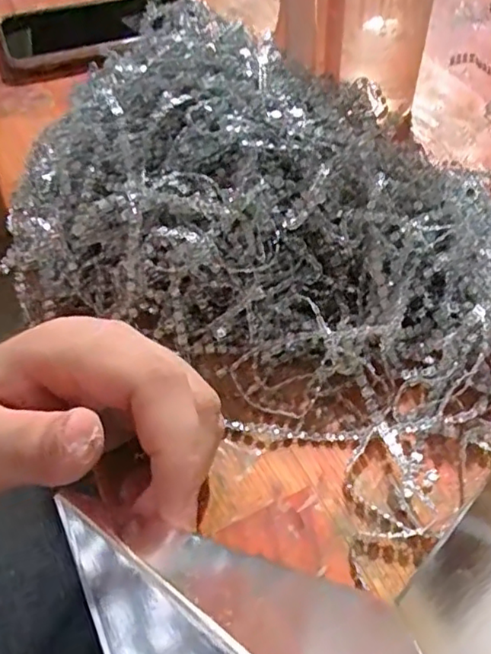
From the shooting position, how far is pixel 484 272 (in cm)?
25.4

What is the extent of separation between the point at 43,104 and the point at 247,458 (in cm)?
33.0

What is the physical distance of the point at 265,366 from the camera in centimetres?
26.9

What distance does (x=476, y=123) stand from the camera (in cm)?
39.5

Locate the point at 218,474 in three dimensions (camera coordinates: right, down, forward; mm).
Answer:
(-11, 60, 240)

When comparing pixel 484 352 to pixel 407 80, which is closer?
pixel 484 352

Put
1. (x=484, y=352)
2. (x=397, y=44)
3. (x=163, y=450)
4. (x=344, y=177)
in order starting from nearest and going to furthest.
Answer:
(x=163, y=450) → (x=484, y=352) → (x=344, y=177) → (x=397, y=44)

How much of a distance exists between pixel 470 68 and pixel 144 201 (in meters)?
0.318

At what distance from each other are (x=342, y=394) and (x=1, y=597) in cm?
24.1

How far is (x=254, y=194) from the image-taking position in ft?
0.831

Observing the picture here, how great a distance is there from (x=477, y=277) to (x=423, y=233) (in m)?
0.031

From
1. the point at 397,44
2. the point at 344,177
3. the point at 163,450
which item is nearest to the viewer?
the point at 163,450

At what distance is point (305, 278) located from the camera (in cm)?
28.0

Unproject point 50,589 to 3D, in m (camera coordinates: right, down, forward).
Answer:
(-0.114, 0.156, 0.360)

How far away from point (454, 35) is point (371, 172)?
29.4 cm

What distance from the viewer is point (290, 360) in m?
0.273

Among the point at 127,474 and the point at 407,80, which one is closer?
the point at 127,474

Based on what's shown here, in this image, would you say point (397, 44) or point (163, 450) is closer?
point (163, 450)

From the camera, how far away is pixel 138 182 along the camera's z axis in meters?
0.261

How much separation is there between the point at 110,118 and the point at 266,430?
0.502ft

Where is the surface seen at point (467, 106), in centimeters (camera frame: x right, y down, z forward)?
(16.1, -16.0, 41.1)

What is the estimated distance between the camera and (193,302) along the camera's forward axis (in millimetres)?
278

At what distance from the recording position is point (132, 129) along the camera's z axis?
0.882 feet
